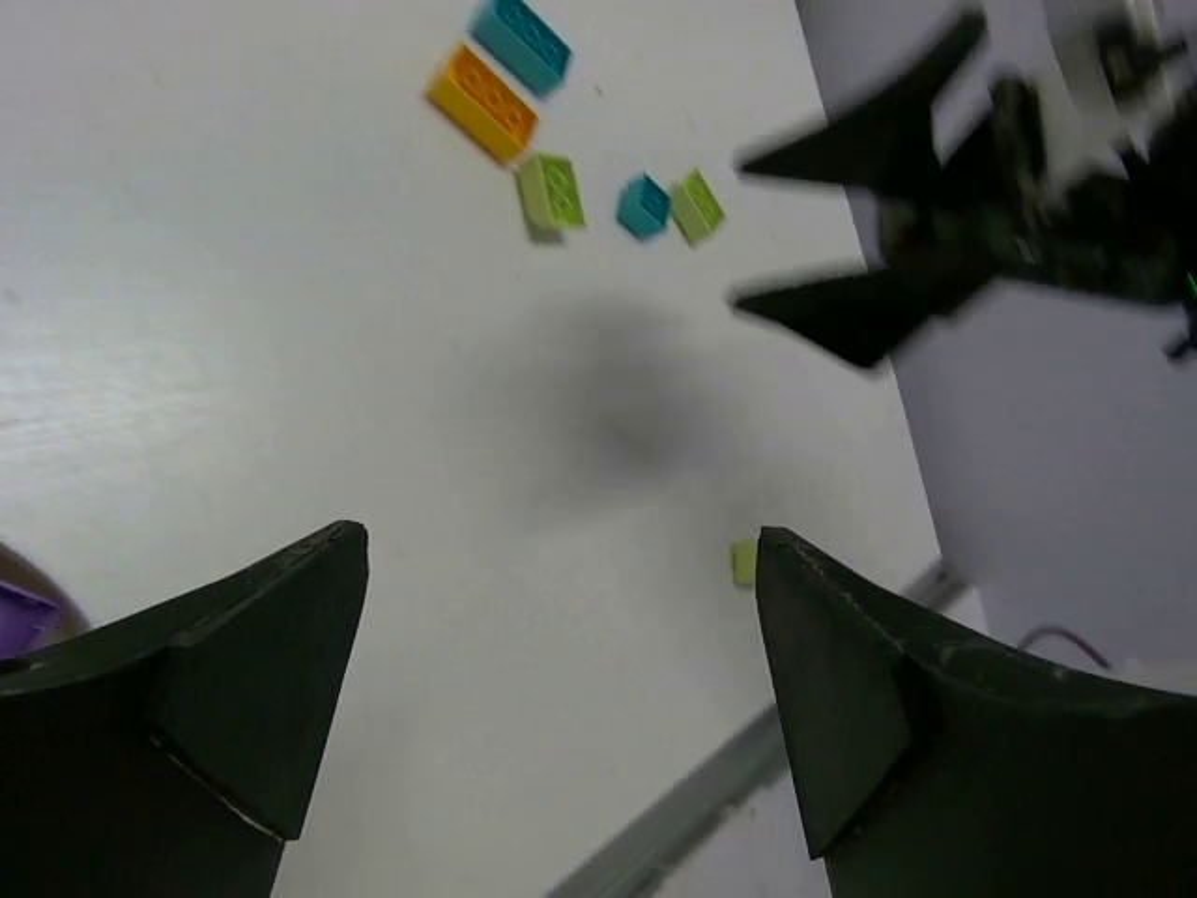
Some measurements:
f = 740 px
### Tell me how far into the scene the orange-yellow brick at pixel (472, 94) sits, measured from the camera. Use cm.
Depth: 42.8 cm.

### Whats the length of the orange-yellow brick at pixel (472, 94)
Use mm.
64 mm end to end.

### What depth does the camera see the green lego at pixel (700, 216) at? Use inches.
It's about 22.3 in away.

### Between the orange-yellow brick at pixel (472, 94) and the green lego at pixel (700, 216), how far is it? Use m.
About 0.210 m apart.

